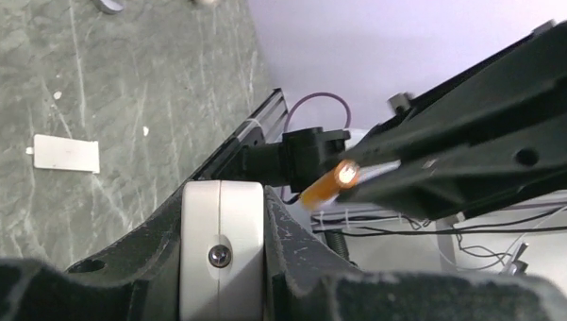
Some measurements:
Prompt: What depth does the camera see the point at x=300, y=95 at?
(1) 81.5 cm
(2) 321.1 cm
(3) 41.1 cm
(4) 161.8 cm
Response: 1

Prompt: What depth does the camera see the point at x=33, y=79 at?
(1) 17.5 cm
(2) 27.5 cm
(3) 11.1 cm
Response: 2

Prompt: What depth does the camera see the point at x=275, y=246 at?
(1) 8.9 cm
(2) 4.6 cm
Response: 1

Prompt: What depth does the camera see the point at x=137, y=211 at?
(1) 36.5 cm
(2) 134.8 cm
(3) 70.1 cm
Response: 1

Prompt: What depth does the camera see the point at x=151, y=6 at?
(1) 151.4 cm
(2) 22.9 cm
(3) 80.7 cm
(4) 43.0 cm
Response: 4

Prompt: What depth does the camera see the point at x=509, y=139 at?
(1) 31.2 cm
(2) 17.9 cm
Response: 2

